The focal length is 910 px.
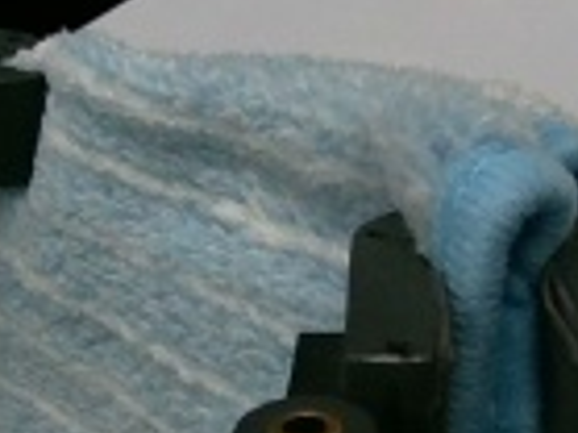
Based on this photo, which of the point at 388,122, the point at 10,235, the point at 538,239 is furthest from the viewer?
the point at 10,235

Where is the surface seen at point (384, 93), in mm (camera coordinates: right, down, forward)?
(13, -16, 118)

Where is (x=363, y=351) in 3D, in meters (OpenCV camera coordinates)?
(0.007, 0.012, 0.077)

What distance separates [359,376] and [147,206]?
0.322 feet

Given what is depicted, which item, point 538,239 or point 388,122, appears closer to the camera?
point 538,239

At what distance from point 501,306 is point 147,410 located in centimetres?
9.1

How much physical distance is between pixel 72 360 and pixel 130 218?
3.0cm

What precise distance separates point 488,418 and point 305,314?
0.165ft

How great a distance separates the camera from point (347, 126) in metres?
0.122

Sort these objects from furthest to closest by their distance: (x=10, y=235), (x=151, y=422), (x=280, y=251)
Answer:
(x=10, y=235) → (x=151, y=422) → (x=280, y=251)

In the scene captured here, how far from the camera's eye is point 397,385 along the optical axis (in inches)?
2.97

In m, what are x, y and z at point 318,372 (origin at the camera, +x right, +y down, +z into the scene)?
(0.003, 0.015, 0.086)

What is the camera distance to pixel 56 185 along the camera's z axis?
17.9 cm

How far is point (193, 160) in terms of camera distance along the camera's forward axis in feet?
0.528

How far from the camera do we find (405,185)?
104 millimetres

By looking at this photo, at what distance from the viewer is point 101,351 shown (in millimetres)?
172

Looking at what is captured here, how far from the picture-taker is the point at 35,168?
18.3cm

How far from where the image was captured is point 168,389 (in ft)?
0.530

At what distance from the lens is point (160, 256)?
165 millimetres

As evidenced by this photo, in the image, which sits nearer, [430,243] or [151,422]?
[430,243]

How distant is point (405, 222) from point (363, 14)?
354 mm

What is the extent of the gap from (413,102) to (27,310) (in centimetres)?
10.3

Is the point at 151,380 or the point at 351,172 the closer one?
the point at 351,172
